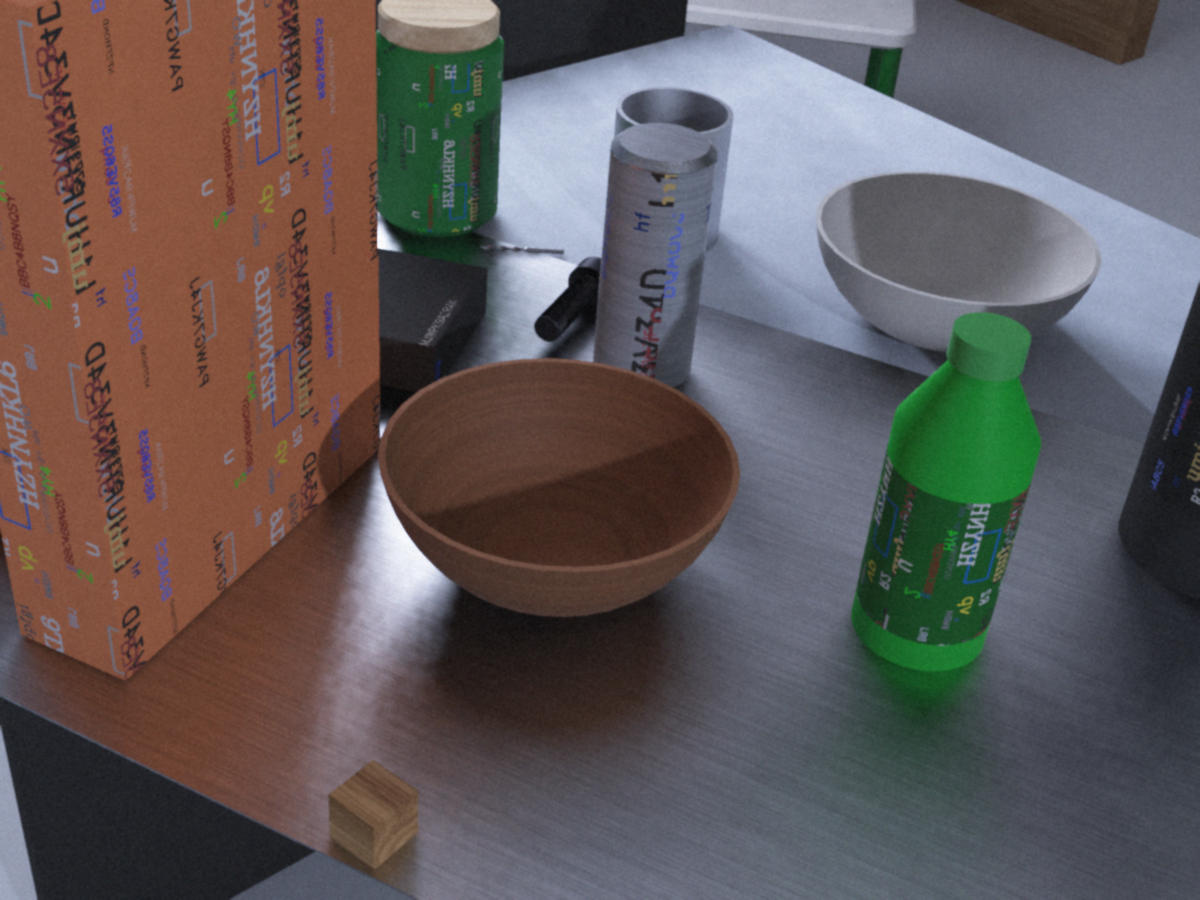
So how far away from us is the block at (x=373, y=814) in this picture? A rough figure will do. Tell me briefly.
=> 553 mm or so.
Give the depth of the spot at pixel (x=842, y=48) relative to the camera. A rough figure will do. Tell me briefly.
=> 3528 mm, roughly.
How far away from the viewer does the spot at pixel (x=960, y=296) sit? A rough figure will do. Tell me briefly.
=> Approximately 935 mm.
From the bowl at (x=951, y=253), how far is the block at (x=373, y=814)? A rough figure will do. Tell me briefly.
=> roughly 556 mm
